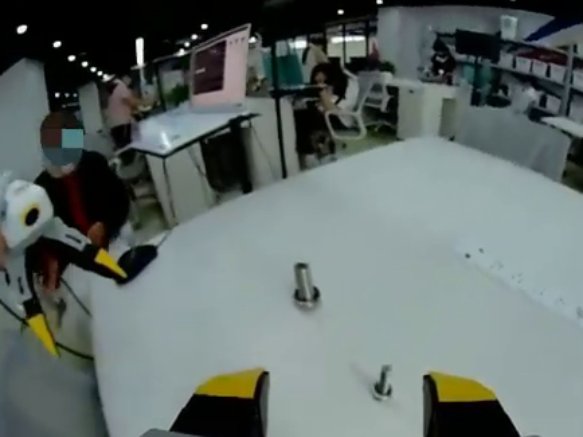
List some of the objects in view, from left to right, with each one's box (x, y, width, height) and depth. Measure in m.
1. white office chair: [109, 147, 50, 79]; 2.156 m
2. black computer mouse: [117, 245, 40, 40]; 0.439 m
3. white desk: [132, 108, 121, 118]; 0.573 m
4. computer monitor: [191, 24, 60, 84]; 0.647 m
5. white office chair: [357, 71, 38, 59]; 3.083 m
6. white desk: [387, 78, 71, 62]; 2.759 m
7. computer monitor: [455, 30, 45, 32]; 2.226 m

